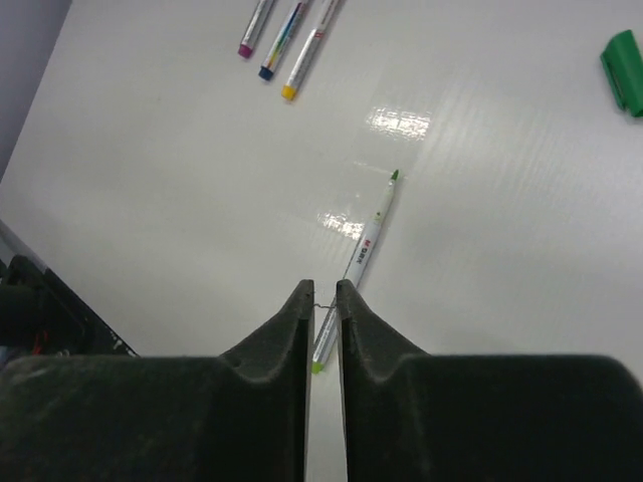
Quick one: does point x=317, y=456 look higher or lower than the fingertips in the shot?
Lower
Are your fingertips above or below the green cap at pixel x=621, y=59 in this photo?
Below
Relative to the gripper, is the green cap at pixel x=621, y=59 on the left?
Nope
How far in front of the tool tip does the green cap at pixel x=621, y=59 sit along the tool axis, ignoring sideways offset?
About 10.5 cm
